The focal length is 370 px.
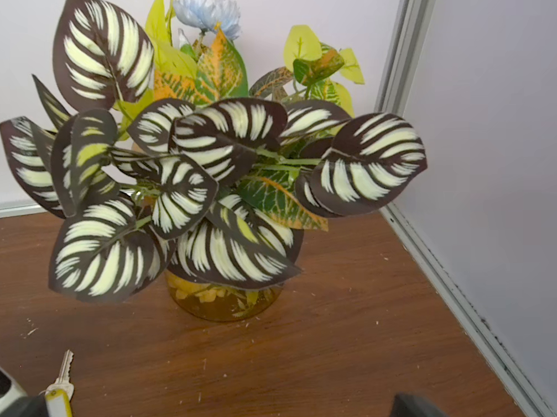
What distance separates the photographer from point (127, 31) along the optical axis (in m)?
0.209

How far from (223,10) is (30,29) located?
256 millimetres

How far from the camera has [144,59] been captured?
0.714ft

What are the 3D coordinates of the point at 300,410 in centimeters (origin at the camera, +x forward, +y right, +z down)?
(34.2, 1.6, 16.8)

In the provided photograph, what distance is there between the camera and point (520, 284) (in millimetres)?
435

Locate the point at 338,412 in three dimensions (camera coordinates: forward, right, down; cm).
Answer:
(34.6, 4.9, 16.8)

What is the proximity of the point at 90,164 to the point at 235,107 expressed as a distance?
8.3 centimetres

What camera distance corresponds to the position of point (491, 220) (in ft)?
1.518

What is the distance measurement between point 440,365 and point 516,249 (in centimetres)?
14.0

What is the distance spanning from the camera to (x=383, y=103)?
59.0cm

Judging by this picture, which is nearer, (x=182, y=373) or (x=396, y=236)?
(x=182, y=373)

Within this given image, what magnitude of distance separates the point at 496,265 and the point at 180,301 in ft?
1.144

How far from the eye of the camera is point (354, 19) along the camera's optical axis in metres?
0.517

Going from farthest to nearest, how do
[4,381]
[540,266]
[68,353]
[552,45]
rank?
[540,266], [552,45], [68,353], [4,381]

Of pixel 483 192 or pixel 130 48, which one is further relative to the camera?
pixel 483 192

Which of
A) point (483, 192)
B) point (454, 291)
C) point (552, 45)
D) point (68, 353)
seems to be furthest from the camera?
point (454, 291)

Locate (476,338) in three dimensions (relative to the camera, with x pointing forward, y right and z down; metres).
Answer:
(0.447, 0.203, 0.130)

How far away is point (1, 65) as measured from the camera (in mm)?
400

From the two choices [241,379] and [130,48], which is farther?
[241,379]

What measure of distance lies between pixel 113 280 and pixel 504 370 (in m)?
0.404

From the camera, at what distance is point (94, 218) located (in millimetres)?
190

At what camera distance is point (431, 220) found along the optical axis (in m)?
0.554

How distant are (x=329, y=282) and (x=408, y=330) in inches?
3.57
